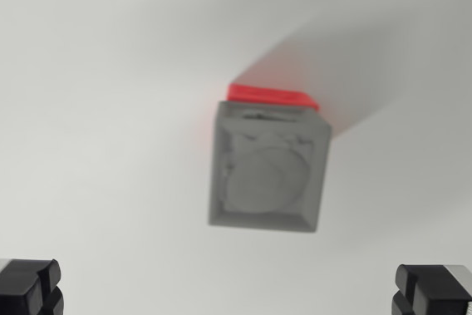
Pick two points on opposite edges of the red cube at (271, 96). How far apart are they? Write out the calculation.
Physical span ≈ 5.5 cm
Opposite edges: (227, 91), (315, 101)
Span in pixels = sqrt((315 - 227)^2 + (101 - 91)^2) = 89 px
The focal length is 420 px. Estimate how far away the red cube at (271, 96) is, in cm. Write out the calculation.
Depth = focal length * physical span / span in pixels = 420 * 5.5 / 89 = 26.0 cm
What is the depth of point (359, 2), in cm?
27.4
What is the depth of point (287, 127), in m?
0.191
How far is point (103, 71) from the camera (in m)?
0.287
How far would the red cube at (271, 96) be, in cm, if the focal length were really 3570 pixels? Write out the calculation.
Depth = focal length * physical span / span in pixels = 3570 * 5.5 / 89 = 220.6 cm
